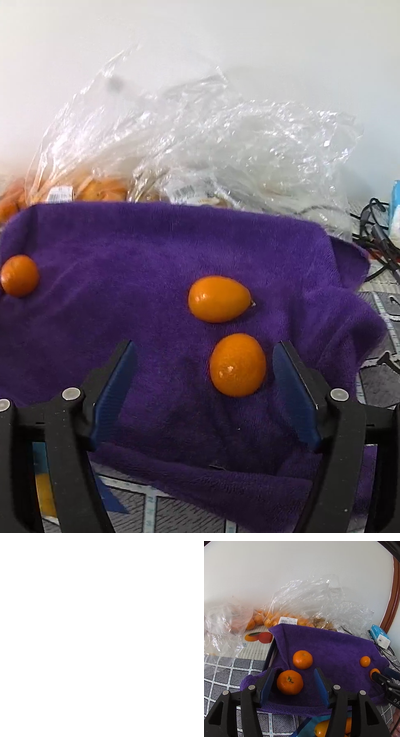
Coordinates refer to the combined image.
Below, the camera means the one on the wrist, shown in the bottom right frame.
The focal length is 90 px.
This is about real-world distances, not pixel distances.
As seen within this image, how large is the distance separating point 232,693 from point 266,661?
0.092 m

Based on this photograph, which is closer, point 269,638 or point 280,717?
point 280,717

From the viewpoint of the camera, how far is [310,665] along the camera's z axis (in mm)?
190

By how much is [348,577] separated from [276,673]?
0.443 metres

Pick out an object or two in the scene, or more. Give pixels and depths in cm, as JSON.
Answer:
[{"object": "purple towel", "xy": [333, 646], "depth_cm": 25.9}]

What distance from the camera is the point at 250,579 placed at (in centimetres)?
26.0

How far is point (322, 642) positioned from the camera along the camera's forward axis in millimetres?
260

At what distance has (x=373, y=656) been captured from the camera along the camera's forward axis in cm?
24.3

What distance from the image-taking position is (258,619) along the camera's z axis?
28.5 centimetres

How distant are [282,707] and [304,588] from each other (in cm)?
31.2

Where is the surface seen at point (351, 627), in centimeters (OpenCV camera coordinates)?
(19.0, -4.5, 31.8)

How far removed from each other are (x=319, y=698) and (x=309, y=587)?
300mm

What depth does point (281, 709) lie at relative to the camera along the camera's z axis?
88 millimetres

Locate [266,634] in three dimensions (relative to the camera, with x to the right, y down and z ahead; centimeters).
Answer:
(-10.5, -1.5, 26.2)

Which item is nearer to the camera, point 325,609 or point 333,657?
point 333,657

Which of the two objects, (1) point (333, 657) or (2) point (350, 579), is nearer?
(1) point (333, 657)

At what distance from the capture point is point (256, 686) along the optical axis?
6.9 cm

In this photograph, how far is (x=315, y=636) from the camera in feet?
0.841
